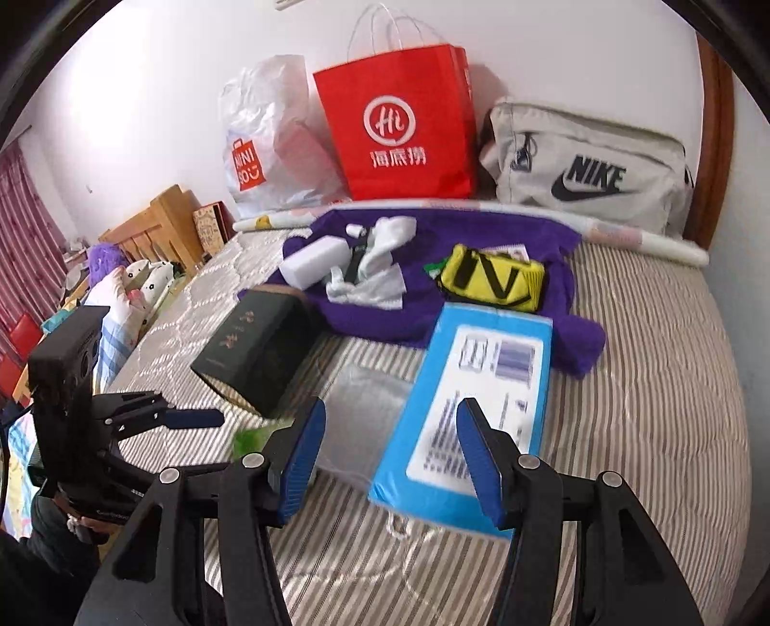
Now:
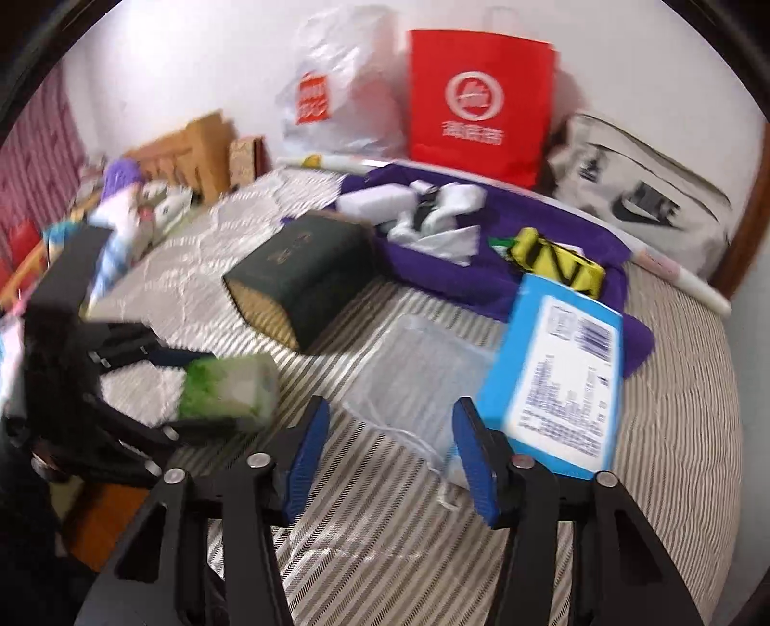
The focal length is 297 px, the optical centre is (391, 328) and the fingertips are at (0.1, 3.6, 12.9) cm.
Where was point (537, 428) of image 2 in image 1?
[443, 467]
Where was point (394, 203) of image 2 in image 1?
[327, 259]
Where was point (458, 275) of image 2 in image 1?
[386, 319]
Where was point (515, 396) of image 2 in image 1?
[422, 439]
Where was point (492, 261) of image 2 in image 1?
[427, 290]
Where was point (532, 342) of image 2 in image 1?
[442, 381]
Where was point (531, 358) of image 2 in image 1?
[440, 399]
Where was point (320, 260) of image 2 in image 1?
[259, 340]
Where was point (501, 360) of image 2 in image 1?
[410, 407]
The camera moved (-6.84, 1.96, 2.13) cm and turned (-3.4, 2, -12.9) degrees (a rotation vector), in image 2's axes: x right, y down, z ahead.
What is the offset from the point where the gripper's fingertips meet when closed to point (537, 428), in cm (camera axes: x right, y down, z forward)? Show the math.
In image 1: (443, 467)
Lens distortion: too large to triangulate
Estimated depth ≈ 13.1 cm
Right of the camera ≈ 7.4 cm
Down from the camera ≈ 5.1 cm
From the fingertips = (right, down, depth) - fingertips = (7.4, 5.1, 13.1) - (0.1, 3.6, 12.9) = (7.3, 1.5, 0.2) cm
Between the fingers? no
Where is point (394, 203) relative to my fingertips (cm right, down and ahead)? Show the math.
In image 1: (327, 259)
Lens distortion: small
Corrected for the turn = (327, 259) rotated by (3.4, -2, 12.9) degrees = (334, 226)
Parallax in x = 334 - 394 = -60 px
Pixels from centre = 334 - 391 = -57 px
Depth = (focal length × move right - pixels from centre × move ahead) / parallax = (297 × (-6.84) - (-57) × 2.13) / (-60) = (-2031.48 - (-121.41)) / (-60) = -1910.07 / (-60) = 31.8 cm
Right of the camera ≈ 0.3 cm
Down from the camera ≈ -14.2 cm
From the fingertips = (right, down, depth) - fingertips = (0.3, -14.2, 31.8) - (0.1, 3.6, 12.9) = (0.2, -17.8, 18.9) cm
Between the fingers? no
